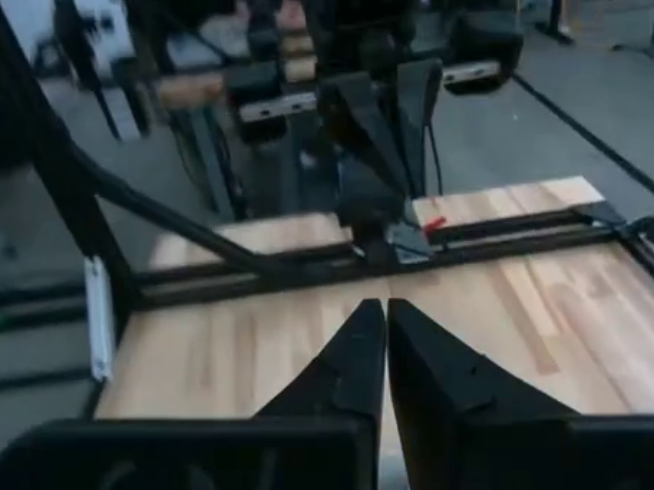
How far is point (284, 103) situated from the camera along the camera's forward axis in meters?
0.282

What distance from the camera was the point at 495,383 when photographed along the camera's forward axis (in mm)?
66

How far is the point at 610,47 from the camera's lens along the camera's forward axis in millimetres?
3716

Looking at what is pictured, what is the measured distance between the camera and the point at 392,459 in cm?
38.1

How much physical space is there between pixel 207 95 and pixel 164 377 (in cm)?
114.3

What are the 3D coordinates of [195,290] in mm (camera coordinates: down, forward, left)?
(65, 687, 189)

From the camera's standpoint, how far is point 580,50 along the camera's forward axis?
3.808 m

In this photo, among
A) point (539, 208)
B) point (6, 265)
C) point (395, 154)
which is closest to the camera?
point (395, 154)

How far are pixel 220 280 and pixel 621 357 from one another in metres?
0.534

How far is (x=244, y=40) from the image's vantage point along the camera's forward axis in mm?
1584

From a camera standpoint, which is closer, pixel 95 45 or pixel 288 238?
pixel 288 238

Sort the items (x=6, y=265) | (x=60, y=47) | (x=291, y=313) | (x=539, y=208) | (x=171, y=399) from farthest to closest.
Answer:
(x=6, y=265)
(x=60, y=47)
(x=539, y=208)
(x=291, y=313)
(x=171, y=399)

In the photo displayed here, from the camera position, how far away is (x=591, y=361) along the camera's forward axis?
0.520m

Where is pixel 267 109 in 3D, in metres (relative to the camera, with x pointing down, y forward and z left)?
(-0.081, 0.281, 0.035)

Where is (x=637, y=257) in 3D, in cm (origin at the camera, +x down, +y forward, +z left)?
(1.7, 63.7, -43.9)

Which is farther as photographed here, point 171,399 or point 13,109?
point 171,399

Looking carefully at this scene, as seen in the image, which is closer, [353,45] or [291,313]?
[353,45]

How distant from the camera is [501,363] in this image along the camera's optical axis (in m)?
0.535

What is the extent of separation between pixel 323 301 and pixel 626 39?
4.356 meters

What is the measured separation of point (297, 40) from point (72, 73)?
0.764 meters

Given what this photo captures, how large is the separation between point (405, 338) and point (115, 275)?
0.637m

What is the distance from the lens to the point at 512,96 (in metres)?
3.202

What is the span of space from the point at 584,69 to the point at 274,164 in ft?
8.637
